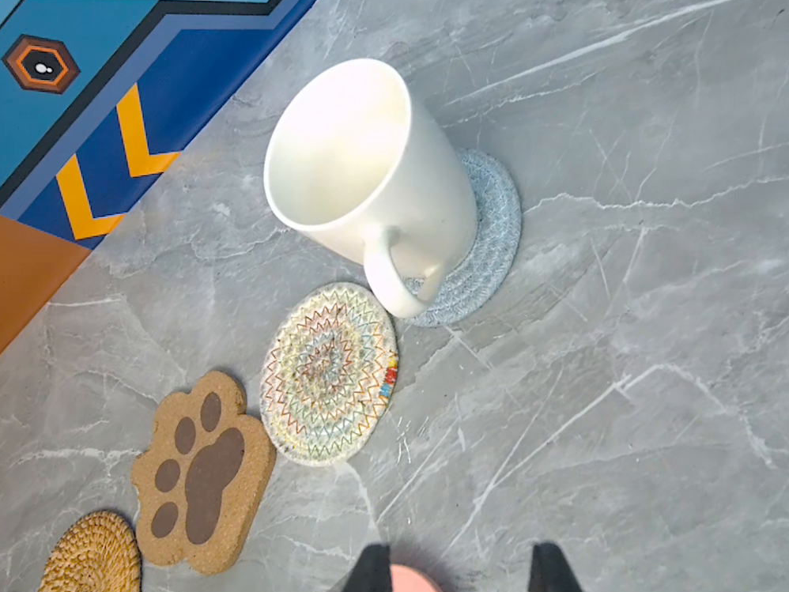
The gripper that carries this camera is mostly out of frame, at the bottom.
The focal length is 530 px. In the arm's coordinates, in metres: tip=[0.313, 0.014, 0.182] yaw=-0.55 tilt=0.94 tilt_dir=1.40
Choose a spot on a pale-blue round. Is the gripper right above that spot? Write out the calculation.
Pale-blue round: pixel (488, 250)
Going straight down, the gripper lands at: (639, 521)
Gap right in the picture ≈ -0.068 m
Gap up in the picture ≈ 0.134 m
Picture right, in the arm's axes = (cos(yaw), sin(yaw)) = (cos(-0.55), sin(-0.55)) = (0.853, -0.523)
Picture up, in the arm's axes = (-sin(yaw), cos(yaw)) = (0.523, 0.853)
Move = gap right × picture right + gap up × picture up = -0.068 × (0.853, -0.523) + 0.134 × (0.523, 0.853) = (0.012, 0.150) m
Goal = tip + move = (0.313, 0.014) + (0.012, 0.150) = (0.325, 0.164) m
Distance to move = √(0.012² + 0.150²) = 0.150 m
Lined up (within 0.02 m)? 0.150 ≥ 0.02, so no
